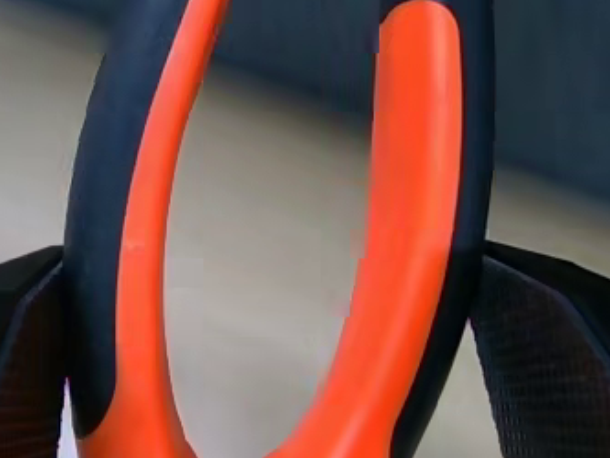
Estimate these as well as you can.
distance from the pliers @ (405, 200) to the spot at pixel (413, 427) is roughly 1.0 in
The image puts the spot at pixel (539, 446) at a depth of 3.3 in.
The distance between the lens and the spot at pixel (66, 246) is 3.3 in.
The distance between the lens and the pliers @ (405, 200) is 3.5 in.
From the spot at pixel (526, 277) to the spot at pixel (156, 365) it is 1.7 in.
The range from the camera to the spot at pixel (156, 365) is 3.2 in.
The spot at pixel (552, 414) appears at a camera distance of 3.2 in.
